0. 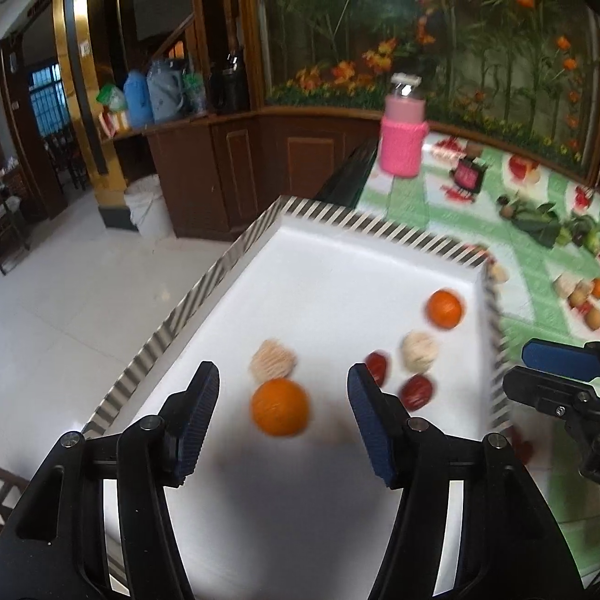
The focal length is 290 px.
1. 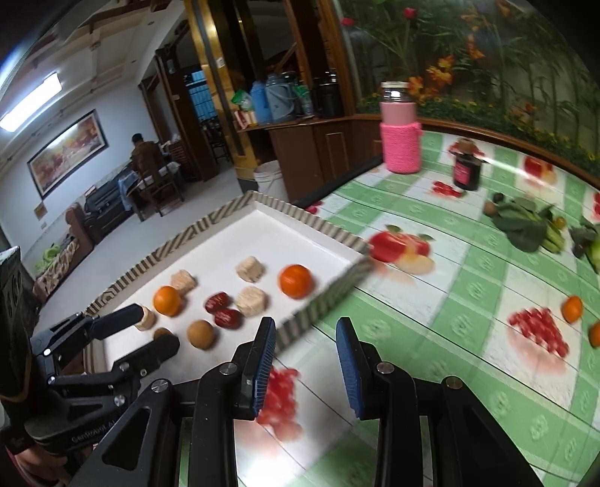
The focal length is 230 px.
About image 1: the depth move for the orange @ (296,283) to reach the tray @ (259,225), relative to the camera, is farther
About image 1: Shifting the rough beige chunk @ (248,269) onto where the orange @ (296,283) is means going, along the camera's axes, 2.1 inches right, 0.5 inches down and 1.2 inches back.
